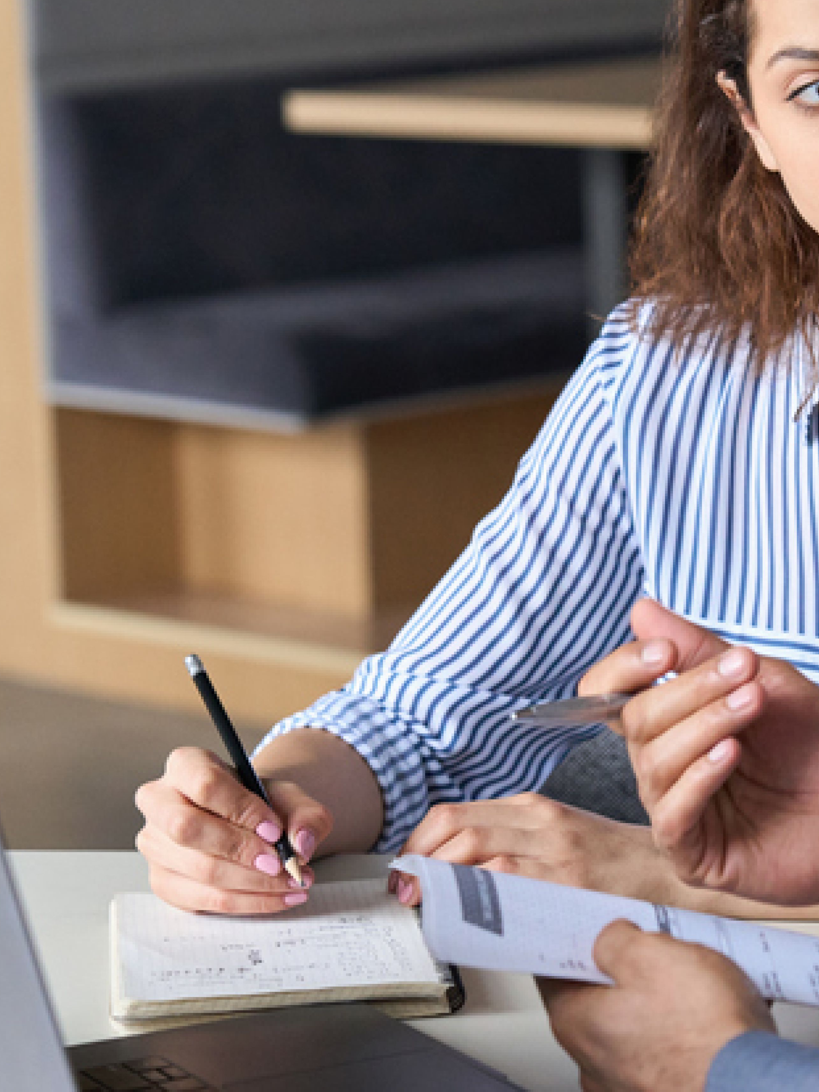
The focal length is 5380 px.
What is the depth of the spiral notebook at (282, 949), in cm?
233.6
